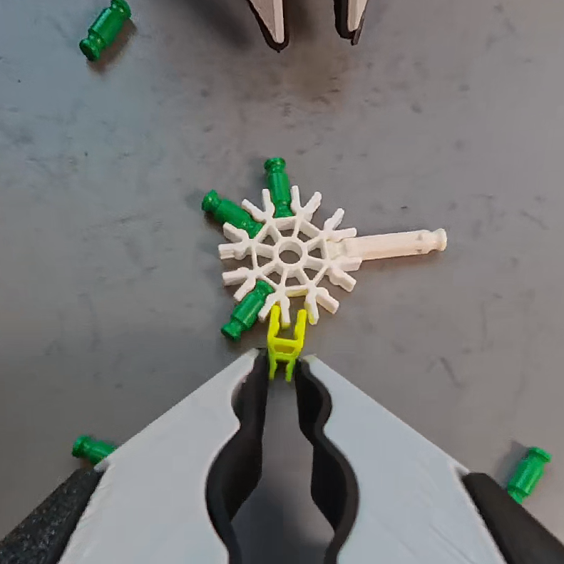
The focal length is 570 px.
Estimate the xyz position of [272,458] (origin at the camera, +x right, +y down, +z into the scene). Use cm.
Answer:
(-0.3, 4.7, 14.5)

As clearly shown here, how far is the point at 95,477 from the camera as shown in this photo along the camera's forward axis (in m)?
0.090

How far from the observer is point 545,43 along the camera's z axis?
194 mm

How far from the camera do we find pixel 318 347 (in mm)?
157

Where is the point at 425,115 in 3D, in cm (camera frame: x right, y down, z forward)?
(4.1, -4.5, 18.3)

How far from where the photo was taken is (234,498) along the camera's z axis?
9.6 cm

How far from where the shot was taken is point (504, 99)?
0.186 metres

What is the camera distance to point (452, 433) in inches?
5.92

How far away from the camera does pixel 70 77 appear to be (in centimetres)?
18.0

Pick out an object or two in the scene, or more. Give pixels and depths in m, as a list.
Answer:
- white wheel (288, 255): 0.164 m
- white rod (399, 247): 0.164 m
- lime clip (282, 344): 0.150 m

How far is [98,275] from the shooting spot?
161mm
